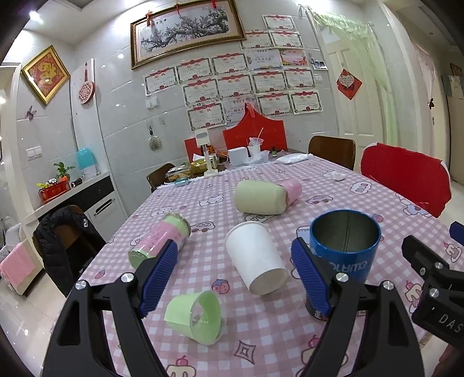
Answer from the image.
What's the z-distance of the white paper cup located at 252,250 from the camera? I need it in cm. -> 21.6 cm
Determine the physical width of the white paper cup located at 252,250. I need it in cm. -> 5.9 cm
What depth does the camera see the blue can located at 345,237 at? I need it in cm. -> 15.3 cm
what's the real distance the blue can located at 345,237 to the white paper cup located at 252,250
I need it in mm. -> 114 mm
